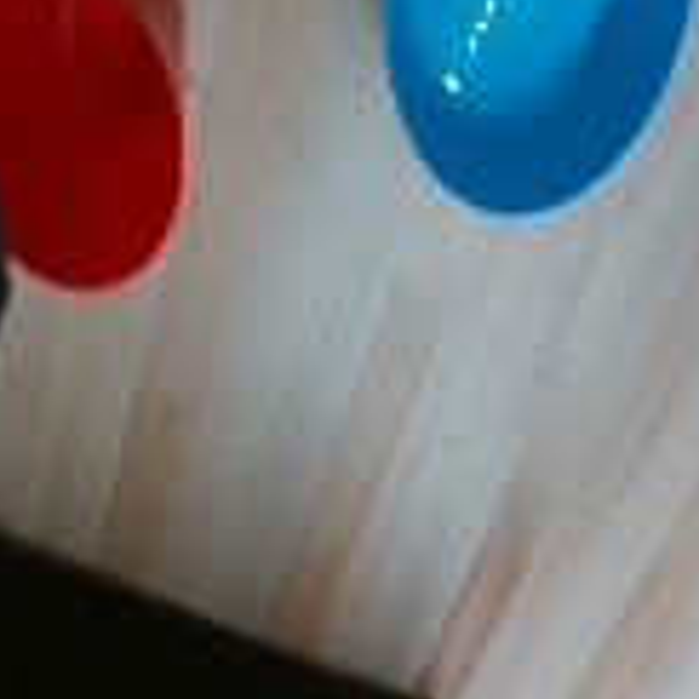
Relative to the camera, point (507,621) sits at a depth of 0.450 metres.
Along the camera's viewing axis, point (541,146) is 0.321 metres out.
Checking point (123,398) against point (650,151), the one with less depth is point (650,151).
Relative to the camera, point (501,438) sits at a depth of 0.397 metres.
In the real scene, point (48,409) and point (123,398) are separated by 0.042 metres, point to point.
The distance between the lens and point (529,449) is 0.399 metres.
